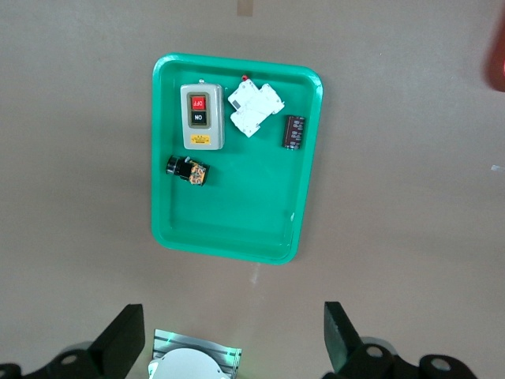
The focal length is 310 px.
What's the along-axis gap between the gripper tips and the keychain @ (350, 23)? No keychain in this image
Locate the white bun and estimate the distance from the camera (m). Not in frame
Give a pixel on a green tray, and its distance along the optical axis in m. (237, 212), 0.556m
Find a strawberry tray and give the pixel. Strawberry tray not visible
